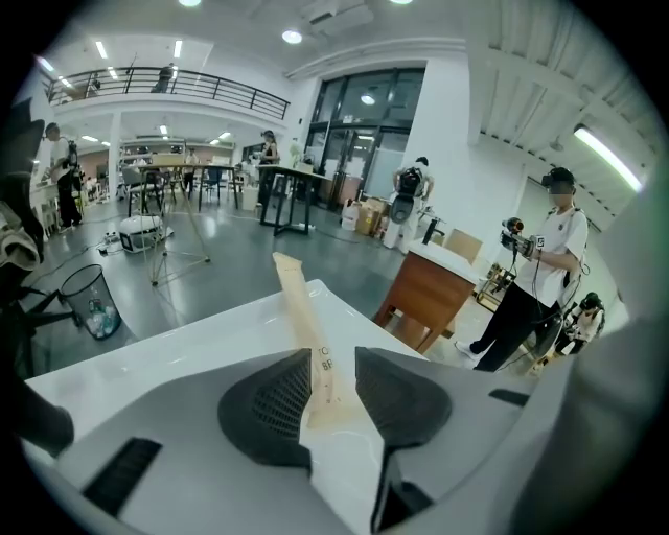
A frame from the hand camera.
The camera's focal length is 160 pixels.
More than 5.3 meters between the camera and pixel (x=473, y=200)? no
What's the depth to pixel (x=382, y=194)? 3.6 meters
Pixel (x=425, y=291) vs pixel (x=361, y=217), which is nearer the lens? pixel (x=425, y=291)
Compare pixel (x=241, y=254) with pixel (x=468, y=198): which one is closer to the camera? pixel (x=241, y=254)
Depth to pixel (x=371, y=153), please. 3.4 meters
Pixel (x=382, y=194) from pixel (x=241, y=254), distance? 3.5 meters
